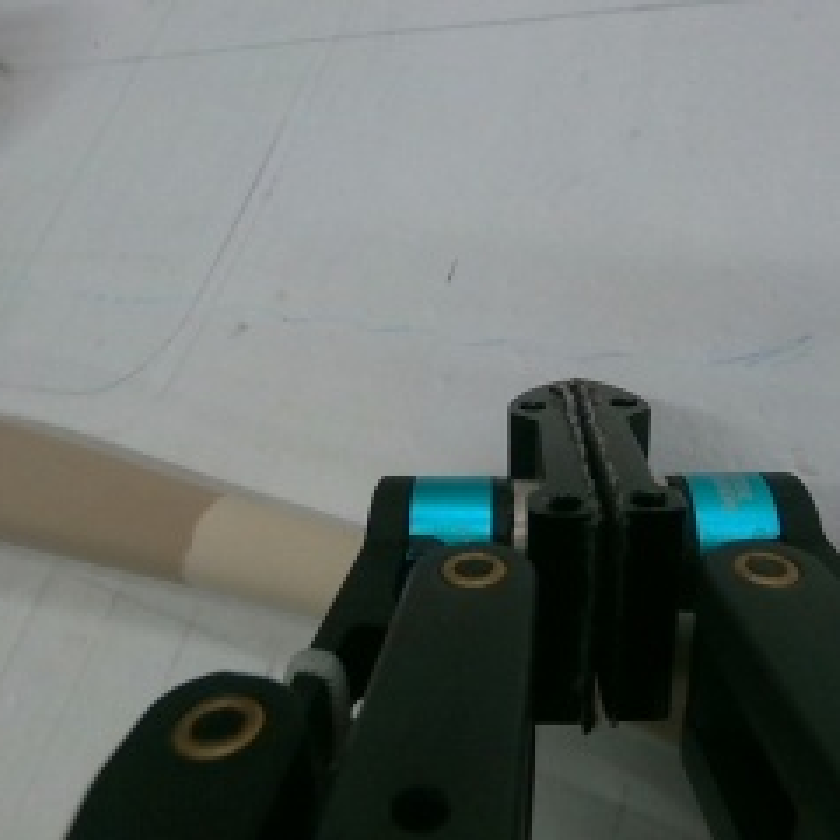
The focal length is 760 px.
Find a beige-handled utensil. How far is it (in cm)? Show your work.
Position in the image: (5, 481)
Opposite edges: (78, 559), (106, 447)
Apparent size = sqrt((106 - 78)**2 + (559 - 447)**2) = 115 px
Actual size ~ 2.2 cm
Distance from the camera = focal length * actual size / apparent size = 760 * 2.2 / 115 = 14.5 cm
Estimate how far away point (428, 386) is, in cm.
12.9
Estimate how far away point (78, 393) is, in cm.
16.6
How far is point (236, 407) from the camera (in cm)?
14.5
